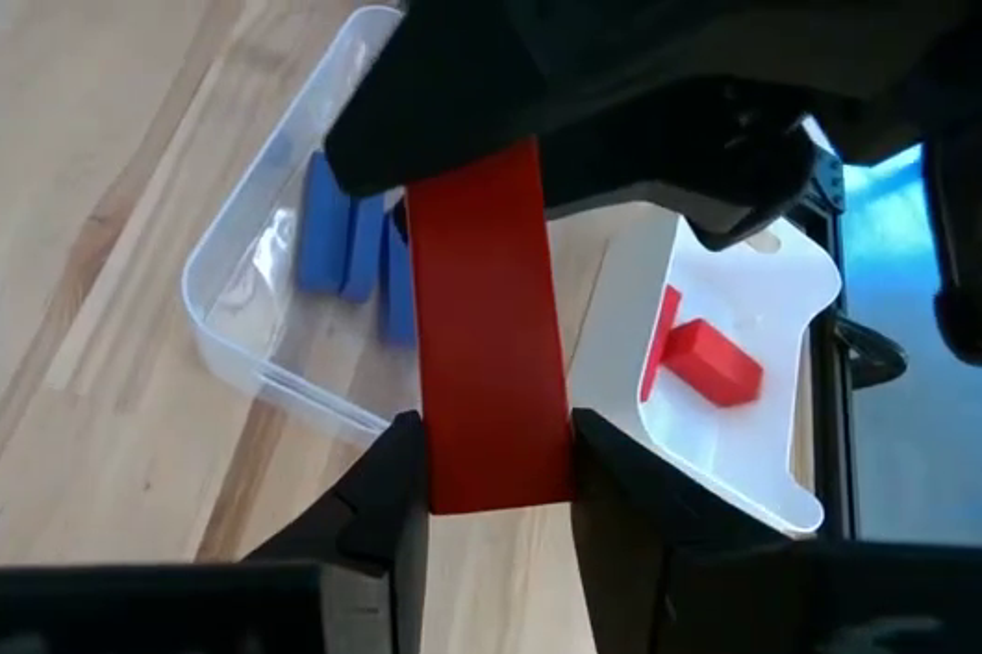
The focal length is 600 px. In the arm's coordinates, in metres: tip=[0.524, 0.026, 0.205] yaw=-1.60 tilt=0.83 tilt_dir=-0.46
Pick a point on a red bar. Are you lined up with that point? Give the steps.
Red bar: at (478, 352)
Spot straight below the gripper: (495, 437)
Gap right in the image ≈ -0.008 m
Gap up in the image ≈ 0.012 m
Image right, in the arm's axes = (cos(yaw), sin(yaw)) = (cos(-1.60), sin(-1.60)) = (-0.029, -1.000)
Image up, in the arm's axes = (-sin(yaw), cos(yaw)) = (1.000, -0.029)
Move = gap right × image right + gap up × image up = -0.008 × (-0.029, -1.000) + 0.012 × (1.000, -0.029) = (0.012, 0.008) m
Target = tip + move = (0.524, 0.026) + (0.012, 0.008) = (0.536, 0.034) m
Distance to move = √(0.012² + 0.008²) = 0.014 m
Lined up (within 0.02 m)? 0.014 < 0.02, so yes
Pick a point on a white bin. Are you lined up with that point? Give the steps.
White bin: at (758, 454)
Spot straight below the gripper: (495, 437)
Gap right in the image ≈ 0.291 m
Gap up in the image ≈ 0.047 m, after correcting for the viewing angle (in raw pixels, the point is below the landing spot)
Image right, in the arm's axes = (cos(yaw), sin(yaw)) = (cos(-1.60), sin(-1.60)) = (-0.029, -1.000)
Image up, in the arm's axes = (-sin(yaw), cos(yaw)) = (1.000, -0.029)
Move = gap right × image right + gap up × image up = 0.291 × (-0.029, -1.000) + 0.047 × (1.000, -0.029) = (0.039, -0.292) m
Target = tip + move = (0.524, 0.026) + (0.039, -0.292) = (0.563, -0.266) m
Distance to move = √(0.039² + (-0.292)²) = 0.295 m
Lined up (within 0.02 m)? 0.295 ≥ 0.02, so no
